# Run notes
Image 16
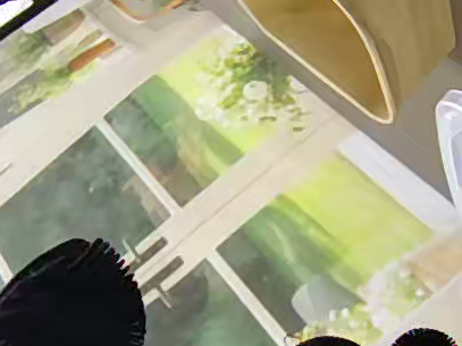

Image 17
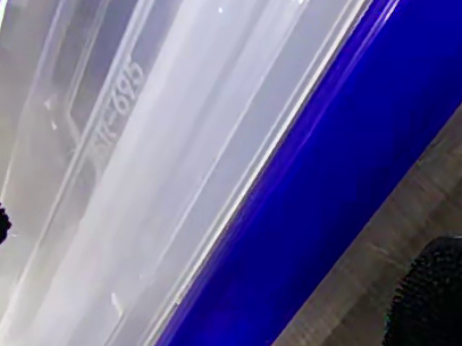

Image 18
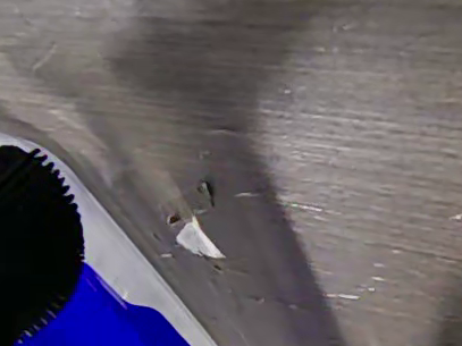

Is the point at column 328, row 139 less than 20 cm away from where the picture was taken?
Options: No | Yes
Yes
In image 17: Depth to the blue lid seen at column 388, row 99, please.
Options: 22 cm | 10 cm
10 cm
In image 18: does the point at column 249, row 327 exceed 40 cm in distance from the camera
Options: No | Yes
No
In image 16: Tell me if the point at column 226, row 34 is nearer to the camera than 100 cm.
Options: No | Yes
Yes
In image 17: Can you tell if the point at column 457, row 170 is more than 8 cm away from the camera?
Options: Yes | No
Yes
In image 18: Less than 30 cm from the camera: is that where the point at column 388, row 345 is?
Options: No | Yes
Yes
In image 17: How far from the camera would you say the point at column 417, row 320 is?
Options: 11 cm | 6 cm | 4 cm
11 cm
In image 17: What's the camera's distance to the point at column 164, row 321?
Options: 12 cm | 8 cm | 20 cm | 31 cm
12 cm
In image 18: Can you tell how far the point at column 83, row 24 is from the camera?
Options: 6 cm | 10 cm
10 cm
